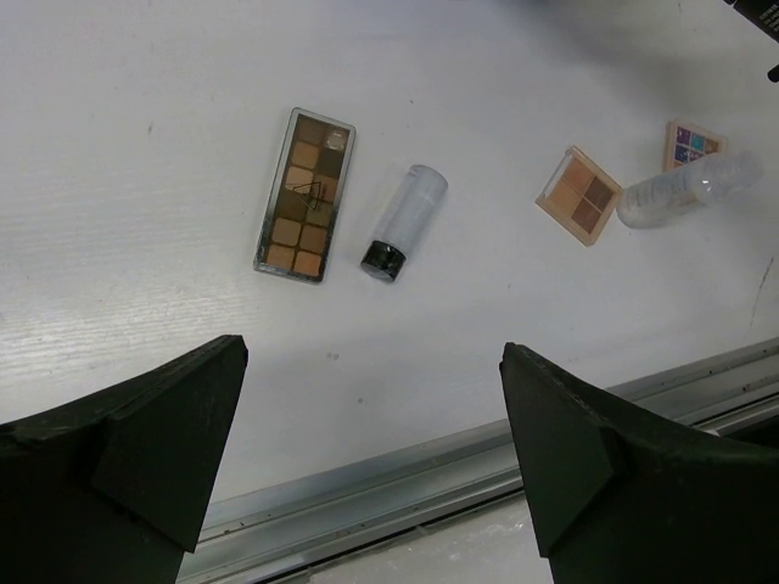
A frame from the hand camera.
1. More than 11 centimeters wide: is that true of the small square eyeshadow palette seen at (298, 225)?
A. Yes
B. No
B.
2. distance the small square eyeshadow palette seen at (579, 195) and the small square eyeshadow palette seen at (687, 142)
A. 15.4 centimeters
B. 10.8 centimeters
A.
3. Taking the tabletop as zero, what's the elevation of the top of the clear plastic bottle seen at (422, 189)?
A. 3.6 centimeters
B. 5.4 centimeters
A.
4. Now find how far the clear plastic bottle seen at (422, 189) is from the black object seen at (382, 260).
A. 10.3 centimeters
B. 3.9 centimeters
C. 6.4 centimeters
C.
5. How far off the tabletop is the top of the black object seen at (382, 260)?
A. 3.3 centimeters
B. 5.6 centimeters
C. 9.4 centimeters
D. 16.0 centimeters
A.
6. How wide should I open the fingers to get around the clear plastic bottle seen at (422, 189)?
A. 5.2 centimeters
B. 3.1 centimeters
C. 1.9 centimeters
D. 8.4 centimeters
B.
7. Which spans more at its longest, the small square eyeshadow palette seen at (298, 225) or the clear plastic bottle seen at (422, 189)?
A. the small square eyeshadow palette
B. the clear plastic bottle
A.
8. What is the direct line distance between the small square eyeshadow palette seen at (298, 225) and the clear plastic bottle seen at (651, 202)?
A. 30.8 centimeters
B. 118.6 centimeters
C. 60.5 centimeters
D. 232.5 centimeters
A.
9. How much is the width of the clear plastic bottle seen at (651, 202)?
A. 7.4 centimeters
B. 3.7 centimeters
B.
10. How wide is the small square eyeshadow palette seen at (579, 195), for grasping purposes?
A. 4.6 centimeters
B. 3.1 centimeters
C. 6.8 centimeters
C.
